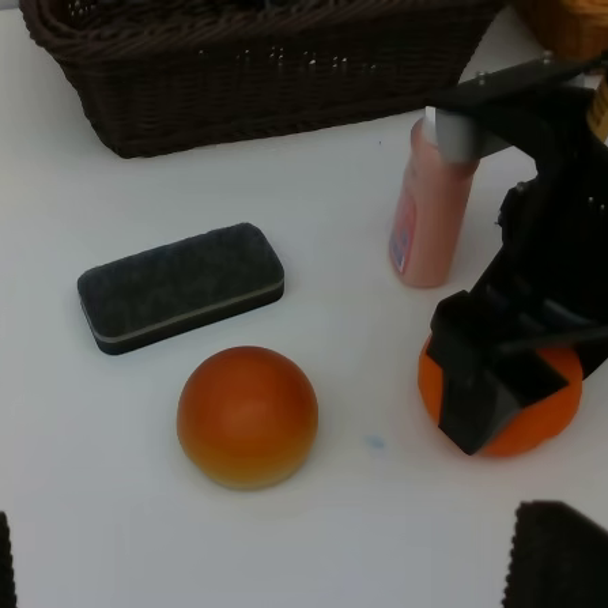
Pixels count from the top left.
Query: how far sideways is the upright pink bottle located at (431, 204) from the tool tip
Use millimeters. Digits only. Positive means right.
Result: +98
Query: How far forward is the upright pink bottle located at (431, 204), measured from the fingertips along where the gripper points in millimeters? Digits only.
Result: 315
